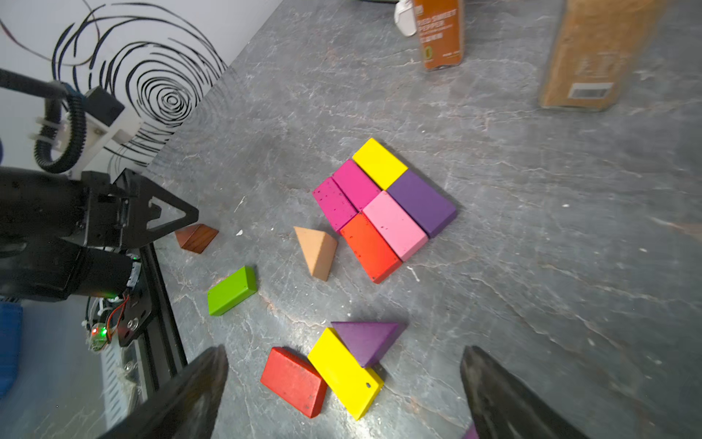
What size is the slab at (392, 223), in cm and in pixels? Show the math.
True size ≈ 6.2 cm
Edges: (371, 201), (417, 250)
Apparent size = √((417 − 371)² + (250 − 201)²) = 67 px
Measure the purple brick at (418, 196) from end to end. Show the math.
True size ≈ 6.1 cm
Edges: (400, 176), (446, 226)
Apparent size = √((446 − 400)² + (226 − 176)²) = 68 px
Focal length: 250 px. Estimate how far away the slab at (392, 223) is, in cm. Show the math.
Distance = focal length × true size ÷ apparent size = 250 × 6.2 ÷ 67 = 23.1 cm
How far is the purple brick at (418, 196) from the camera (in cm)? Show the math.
Distance = focal length × true size ÷ apparent size = 250 × 6.1 ÷ 68 = 22.4 cm
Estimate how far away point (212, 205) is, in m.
0.381
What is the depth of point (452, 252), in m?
0.208
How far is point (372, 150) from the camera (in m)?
0.265
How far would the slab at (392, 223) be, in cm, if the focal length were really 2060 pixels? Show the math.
Distance = focal length × true size ÷ apparent size = 2060 × 6.2 ÷ 67 = 190.6 cm
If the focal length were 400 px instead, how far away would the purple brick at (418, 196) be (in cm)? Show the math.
Distance = focal length × true size ÷ apparent size = 400 × 6.1 ÷ 68 = 35.9 cm
